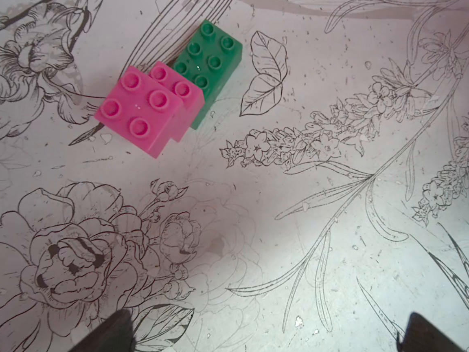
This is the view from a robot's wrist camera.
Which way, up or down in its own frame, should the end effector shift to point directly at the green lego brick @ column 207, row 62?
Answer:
Go up.
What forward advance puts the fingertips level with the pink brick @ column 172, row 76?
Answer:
108 millimetres forward.
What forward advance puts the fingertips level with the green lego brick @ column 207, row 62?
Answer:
137 millimetres forward.
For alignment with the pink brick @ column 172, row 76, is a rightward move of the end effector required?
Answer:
no
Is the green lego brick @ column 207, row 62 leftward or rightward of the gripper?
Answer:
The green lego brick @ column 207, row 62? left.
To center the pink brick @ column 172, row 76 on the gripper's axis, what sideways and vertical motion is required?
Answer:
Move 58 millimetres left and 62 millimetres up.
